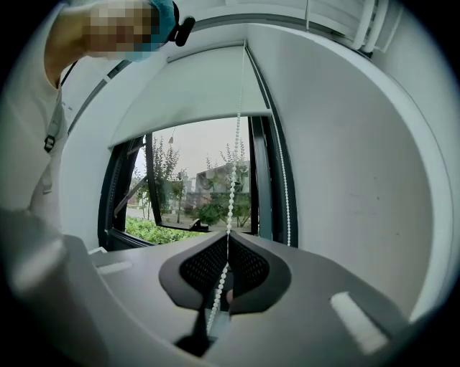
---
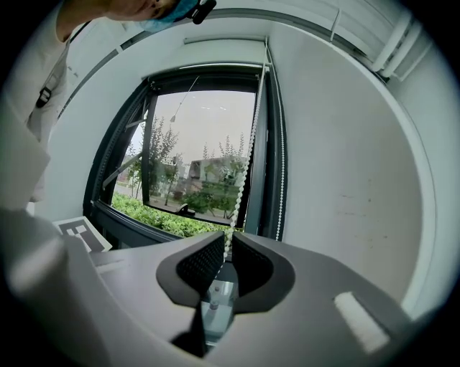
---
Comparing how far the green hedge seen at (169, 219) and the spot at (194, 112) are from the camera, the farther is the green hedge seen at (169, 219).
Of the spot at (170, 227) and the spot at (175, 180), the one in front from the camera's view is the spot at (175, 180).
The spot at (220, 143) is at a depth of 53.4 centimeters.
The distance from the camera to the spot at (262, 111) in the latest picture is 33.3 centimeters.
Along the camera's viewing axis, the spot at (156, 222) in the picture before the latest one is 64.4 centimeters out.
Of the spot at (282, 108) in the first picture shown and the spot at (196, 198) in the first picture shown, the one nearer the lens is the spot at (282, 108) in the first picture shown.
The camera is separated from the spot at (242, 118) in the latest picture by 50.2 centimeters.
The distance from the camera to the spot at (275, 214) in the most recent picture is 22.1 centimeters.
